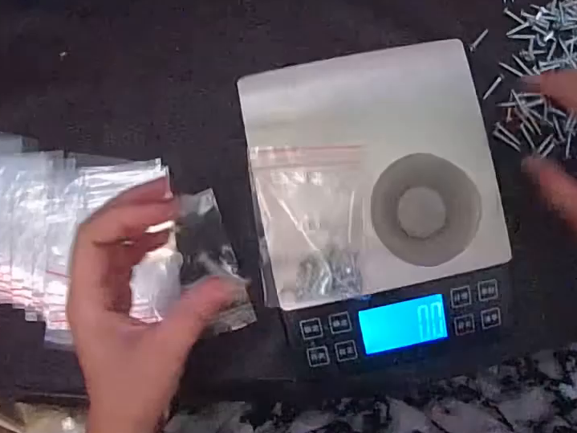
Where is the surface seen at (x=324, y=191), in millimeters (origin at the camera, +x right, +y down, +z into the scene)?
(22, -15, 308)

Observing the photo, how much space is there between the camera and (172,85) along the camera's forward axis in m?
0.368

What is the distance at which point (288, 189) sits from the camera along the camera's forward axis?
306 mm

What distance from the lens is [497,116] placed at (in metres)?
0.341

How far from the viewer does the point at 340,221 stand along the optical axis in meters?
0.311

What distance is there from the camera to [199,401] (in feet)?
1.393

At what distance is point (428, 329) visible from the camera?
330mm

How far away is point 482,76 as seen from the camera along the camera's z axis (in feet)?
1.125

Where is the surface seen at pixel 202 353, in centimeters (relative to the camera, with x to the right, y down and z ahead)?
(-7.8, 12.0, 42.4)

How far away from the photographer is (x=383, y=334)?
0.335m

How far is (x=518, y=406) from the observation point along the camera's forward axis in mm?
375
